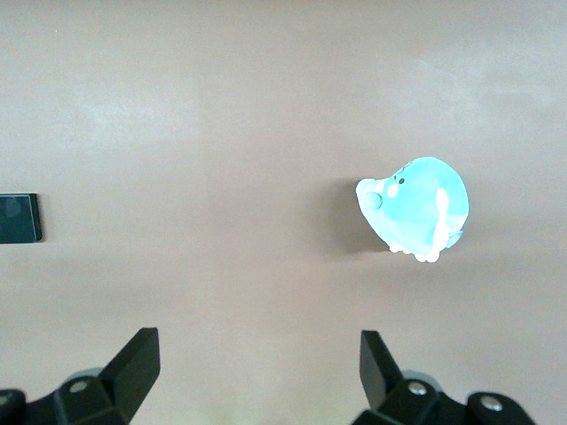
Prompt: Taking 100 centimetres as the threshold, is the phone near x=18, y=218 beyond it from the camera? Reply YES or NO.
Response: NO

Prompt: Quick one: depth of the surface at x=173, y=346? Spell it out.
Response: sixty-three centimetres

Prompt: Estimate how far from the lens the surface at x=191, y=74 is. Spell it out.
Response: fifty-five centimetres

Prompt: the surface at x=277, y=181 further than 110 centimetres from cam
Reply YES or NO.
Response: NO

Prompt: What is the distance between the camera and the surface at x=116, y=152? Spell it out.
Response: fifty-seven centimetres

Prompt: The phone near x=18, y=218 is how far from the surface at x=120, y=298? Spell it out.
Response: twenty-one centimetres

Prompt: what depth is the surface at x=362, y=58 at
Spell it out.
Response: fifty-five centimetres

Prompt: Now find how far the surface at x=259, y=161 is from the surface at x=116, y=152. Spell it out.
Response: twenty-four centimetres

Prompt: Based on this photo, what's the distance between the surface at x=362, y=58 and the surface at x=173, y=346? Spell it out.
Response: sixty centimetres

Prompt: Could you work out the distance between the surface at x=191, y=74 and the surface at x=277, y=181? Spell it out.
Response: twenty-two centimetres

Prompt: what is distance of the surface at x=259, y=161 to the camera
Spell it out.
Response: fifty-seven centimetres

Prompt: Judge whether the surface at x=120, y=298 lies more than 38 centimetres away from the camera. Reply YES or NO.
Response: YES

